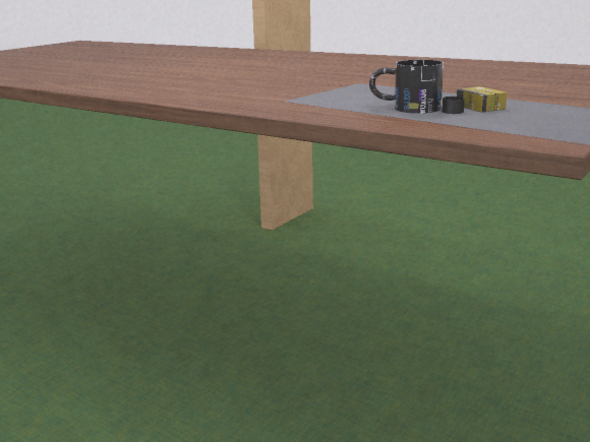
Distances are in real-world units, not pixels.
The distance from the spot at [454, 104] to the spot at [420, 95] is 2.0 inches.
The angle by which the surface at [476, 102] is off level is 90°.
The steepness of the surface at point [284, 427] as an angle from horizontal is 0°.
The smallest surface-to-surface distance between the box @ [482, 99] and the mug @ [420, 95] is 1.1 inches.
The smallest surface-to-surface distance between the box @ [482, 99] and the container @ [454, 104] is 0.7 inches.
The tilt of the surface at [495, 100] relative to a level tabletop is 89°.
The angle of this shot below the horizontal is 21°.
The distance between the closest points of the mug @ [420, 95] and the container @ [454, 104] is 0.2 inches.
